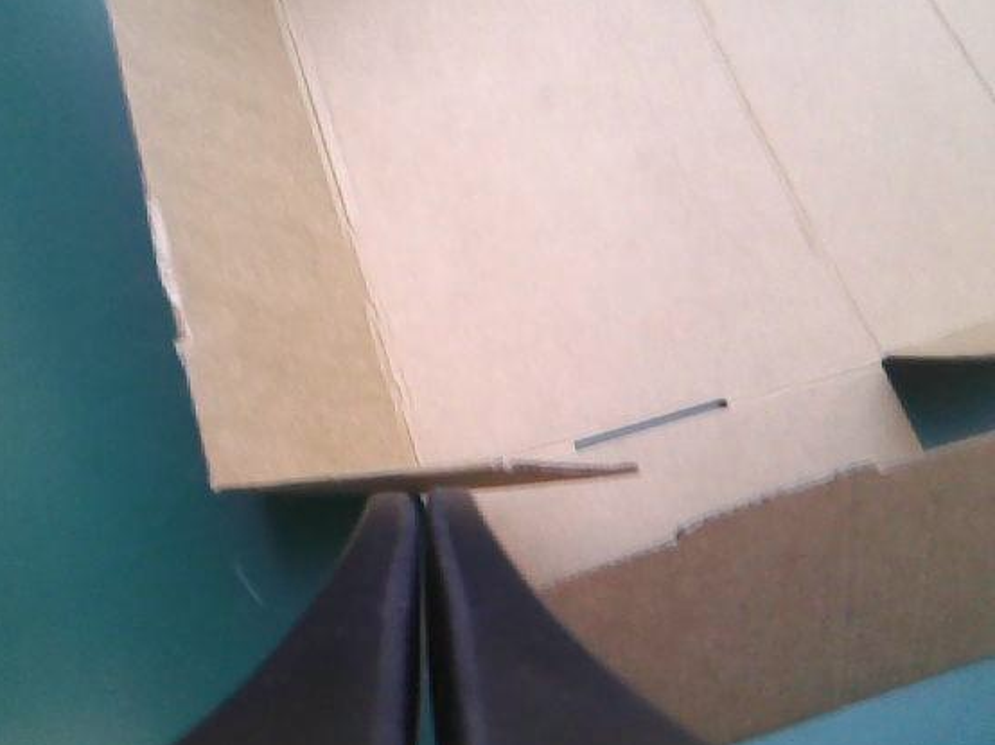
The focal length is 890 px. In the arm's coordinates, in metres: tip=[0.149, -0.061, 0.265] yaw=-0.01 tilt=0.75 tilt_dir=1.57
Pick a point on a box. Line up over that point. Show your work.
Box: at (514, 210)
Spot straight below the gripper: (430, 636)
Gap right in the picture: about 0.039 m
Gap up in the picture: about 0.162 m
Picture right, in the arm's axes = (cos(yaw), sin(yaw)) = (cos(-0.01), sin(-0.01)) = (1.000, -0.010)
Picture up, in the arm's axes = (-sin(yaw), cos(yaw)) = (0.010, 1.000)
Move = gap right * picture right + gap up * picture up = 0.039 * (1.000, -0.010) + 0.162 * (0.010, 1.000) = (0.041, 0.162) m
Target = tip + move = (0.149, -0.061) + (0.041, 0.162) = (0.190, 0.101) m
Length of the move = sqrt(0.041^2 + 0.162^2) = 0.167 m
Already lined up (within 0.02 m)? 0.167 >= 0.02, so no
